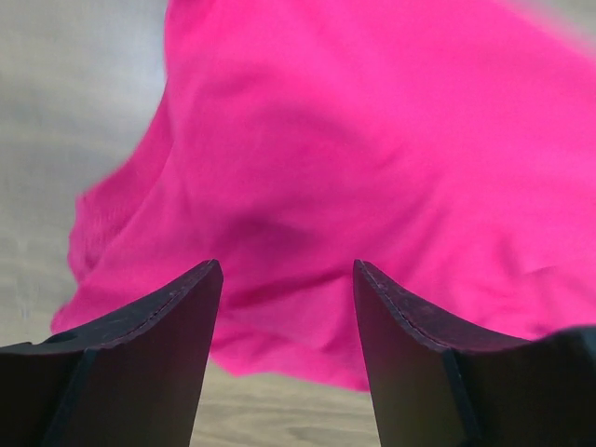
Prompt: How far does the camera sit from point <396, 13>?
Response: 16.5 cm

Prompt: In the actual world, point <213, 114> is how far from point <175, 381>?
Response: 11.2 cm

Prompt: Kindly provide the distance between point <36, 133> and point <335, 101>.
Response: 14.3 cm

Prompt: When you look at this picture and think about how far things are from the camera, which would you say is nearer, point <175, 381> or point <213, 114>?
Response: point <175, 381>

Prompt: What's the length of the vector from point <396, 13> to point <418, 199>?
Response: 8.7 cm

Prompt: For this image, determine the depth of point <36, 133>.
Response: 17.3 cm

